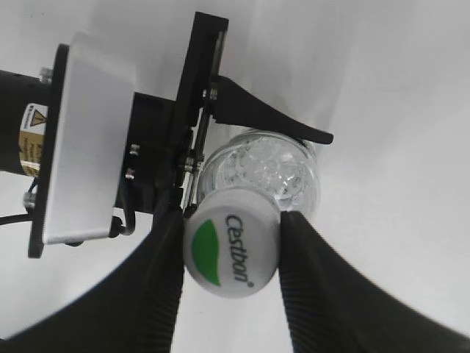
<question>Suppose both were swapped for identical balls at the same spots. Which ball would appear larger, the bottle seen at (261,176) or the white cap seen at (230,244)?</question>
<answer>the white cap</answer>
<question>Suppose a radar at the camera lens pinged once. Would the echo off the white cap seen at (230,244) arrive before the echo off the bottle seen at (261,176)?</question>
<answer>yes</answer>
<question>Suppose a haze effect is added that grows stronger toward the top of the picture; which of the bottle seen at (261,176) or the white cap seen at (230,244) looks hazier?</question>
<answer>the bottle</answer>
